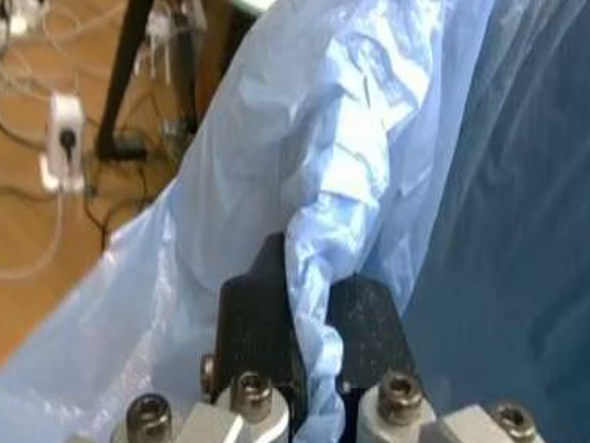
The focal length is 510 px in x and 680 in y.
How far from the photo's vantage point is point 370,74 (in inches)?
4.36

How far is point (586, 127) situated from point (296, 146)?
127mm

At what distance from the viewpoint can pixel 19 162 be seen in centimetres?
117.0

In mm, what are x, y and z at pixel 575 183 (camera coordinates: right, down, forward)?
(104, -10, 198)

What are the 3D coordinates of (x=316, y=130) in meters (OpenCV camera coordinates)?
(0.004, -0.014, 0.107)

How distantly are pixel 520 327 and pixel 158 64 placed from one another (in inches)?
61.24

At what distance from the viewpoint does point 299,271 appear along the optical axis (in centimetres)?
10.0

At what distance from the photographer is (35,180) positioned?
3.795 ft

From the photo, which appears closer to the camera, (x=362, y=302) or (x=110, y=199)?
(x=362, y=302)

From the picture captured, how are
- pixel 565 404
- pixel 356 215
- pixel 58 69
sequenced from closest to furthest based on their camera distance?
pixel 356 215 < pixel 565 404 < pixel 58 69

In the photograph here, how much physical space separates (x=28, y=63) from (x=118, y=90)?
0.509 meters

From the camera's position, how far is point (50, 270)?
103.6cm

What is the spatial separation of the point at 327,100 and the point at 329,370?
0.042 m

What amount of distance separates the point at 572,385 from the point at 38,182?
3.901ft

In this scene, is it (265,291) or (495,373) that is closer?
(265,291)

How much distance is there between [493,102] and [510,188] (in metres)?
0.032

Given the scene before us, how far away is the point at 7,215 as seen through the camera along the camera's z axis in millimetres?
1068

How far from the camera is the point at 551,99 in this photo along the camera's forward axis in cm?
18.4

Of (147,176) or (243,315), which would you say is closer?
(243,315)

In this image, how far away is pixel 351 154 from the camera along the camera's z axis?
0.103m

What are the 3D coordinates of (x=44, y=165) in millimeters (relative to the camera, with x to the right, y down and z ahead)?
(-601, -102, 1176)

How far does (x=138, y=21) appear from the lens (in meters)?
0.978

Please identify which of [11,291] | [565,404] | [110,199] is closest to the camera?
[565,404]
